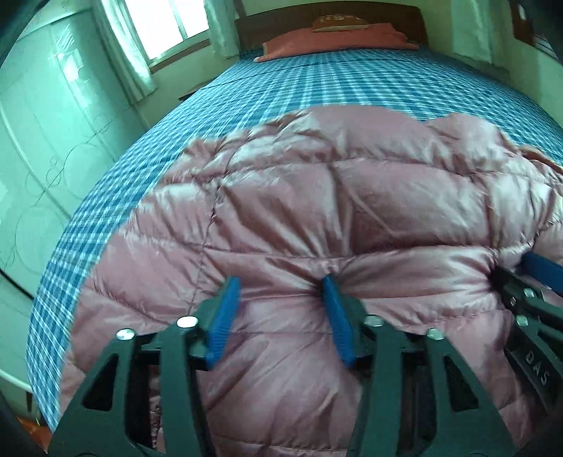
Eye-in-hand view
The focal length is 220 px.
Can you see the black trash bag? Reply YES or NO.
NO
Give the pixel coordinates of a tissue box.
I don't see any tissue box in this image.
